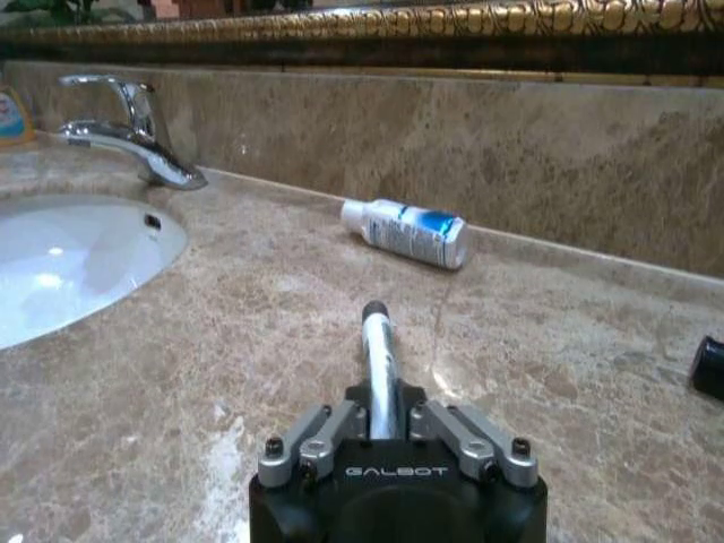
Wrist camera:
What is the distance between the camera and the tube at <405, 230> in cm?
36.5 centimeters.
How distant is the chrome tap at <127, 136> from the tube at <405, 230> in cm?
43.9 centimeters.
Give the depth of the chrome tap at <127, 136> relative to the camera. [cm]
53.2 centimeters.
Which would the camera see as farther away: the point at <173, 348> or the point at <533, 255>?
The point at <533, 255>.
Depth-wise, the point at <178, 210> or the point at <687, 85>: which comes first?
The point at <687, 85>.
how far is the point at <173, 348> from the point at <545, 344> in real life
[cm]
28.3 centimeters.
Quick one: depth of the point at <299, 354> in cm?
27.2 centimeters.
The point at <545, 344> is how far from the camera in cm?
27.5 centimeters.
